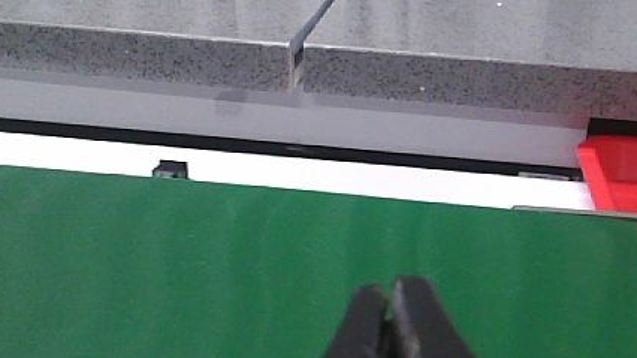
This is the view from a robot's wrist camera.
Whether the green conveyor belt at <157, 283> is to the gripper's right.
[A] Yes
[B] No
[B]
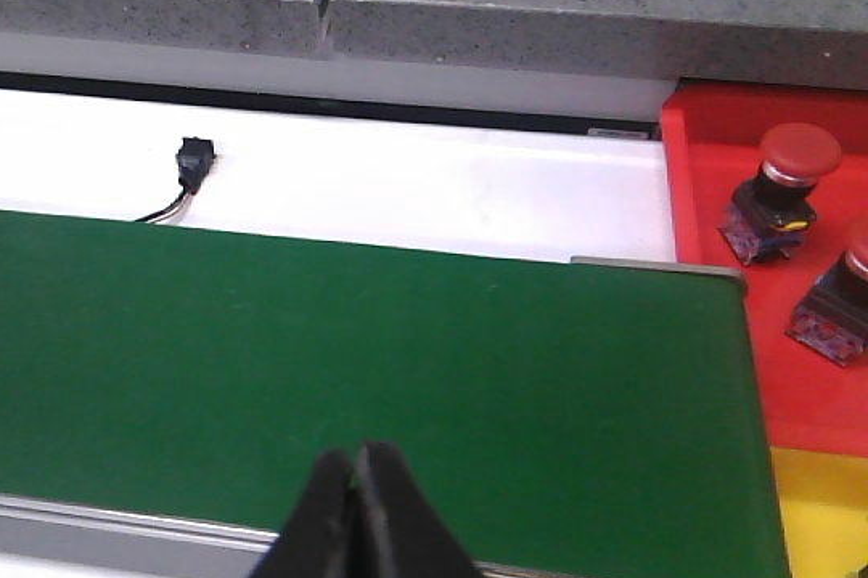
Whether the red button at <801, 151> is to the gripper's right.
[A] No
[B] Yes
[B]
